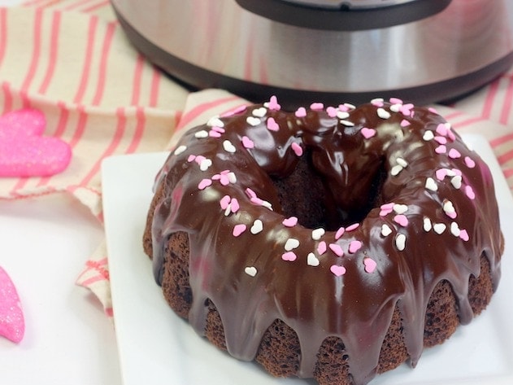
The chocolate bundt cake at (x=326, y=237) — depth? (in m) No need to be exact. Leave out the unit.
0.70

